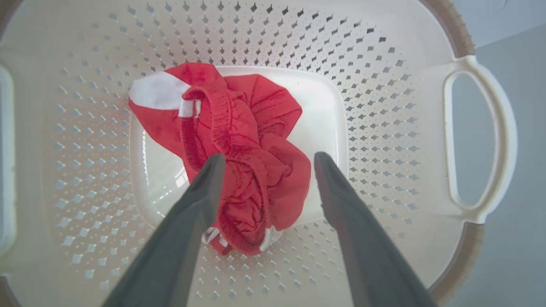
<question>If I'm looking through this camera, how far away is the clothes located at 246,124? No need to be exact. Answer "skip" if you can't see it.</question>
<answer>I'd estimate 23 centimetres.</answer>
<question>From where the camera stands, is pixel 321,82 or pixel 390,212 closer?</question>
<answer>Going with pixel 390,212.</answer>
<question>Does this frame include the basket?</question>
<answer>yes</answer>
<question>Distance of pixel 121,196 from the lens? No need to be exact.</question>
<answer>Roughly 21 centimetres.</answer>
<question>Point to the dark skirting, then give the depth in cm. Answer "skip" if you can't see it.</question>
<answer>skip</answer>
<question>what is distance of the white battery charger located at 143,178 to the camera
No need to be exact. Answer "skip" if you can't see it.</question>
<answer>skip</answer>
